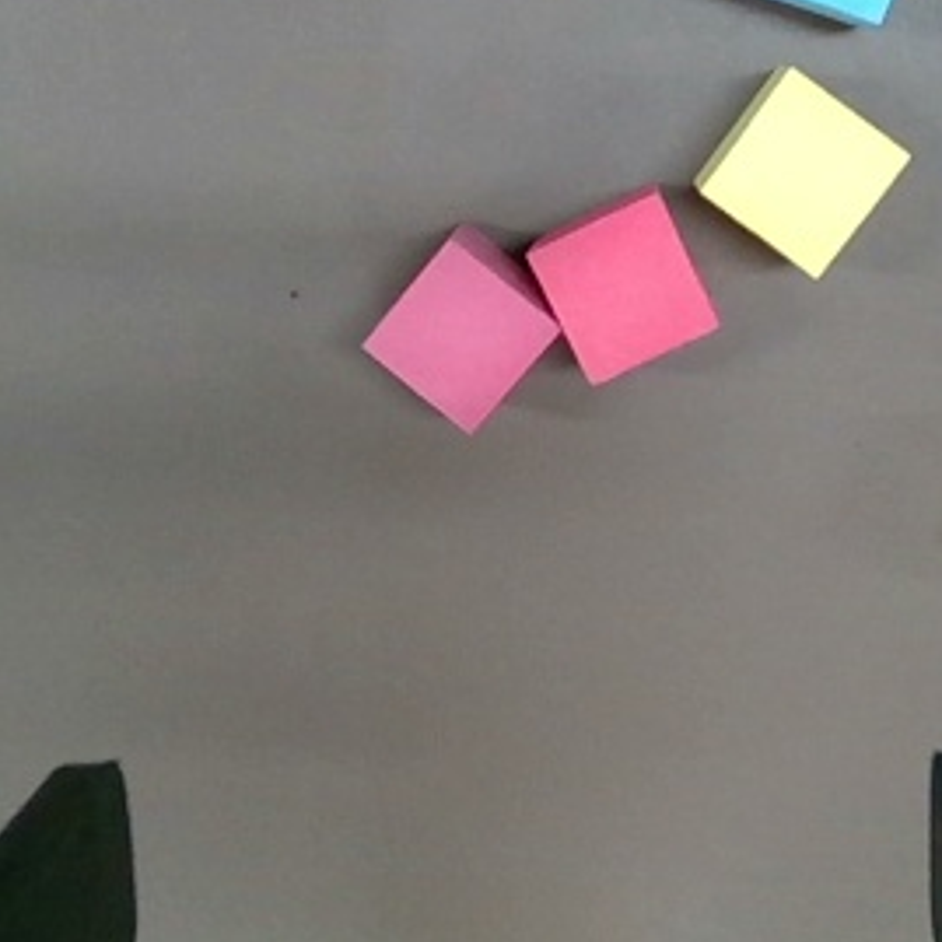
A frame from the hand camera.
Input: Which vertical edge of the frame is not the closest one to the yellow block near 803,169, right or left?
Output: left
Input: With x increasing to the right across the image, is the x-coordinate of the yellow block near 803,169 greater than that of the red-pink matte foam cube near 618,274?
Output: yes
